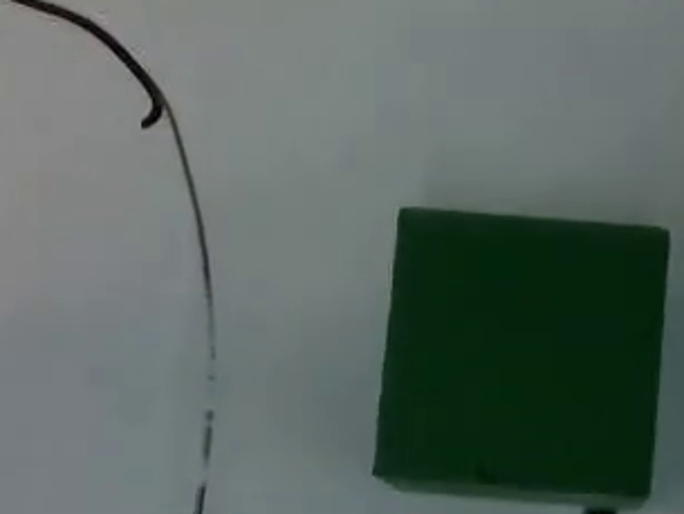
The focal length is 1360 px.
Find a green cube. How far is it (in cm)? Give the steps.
Pixel: (525, 319)
Edge pixels: (511, 497), (533, 219)
Size in pixels = sqrt((533 - 511)^2 + (497 - 219)^2) = 279 px
Actual size ≈ 5.1 cm
Distance from the camera = focal length * actual size / size in pixels = 1360 * 5.1 / 279 = 24.9 cm
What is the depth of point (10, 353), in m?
0.302
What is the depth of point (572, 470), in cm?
24.1
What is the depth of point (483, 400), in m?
0.243
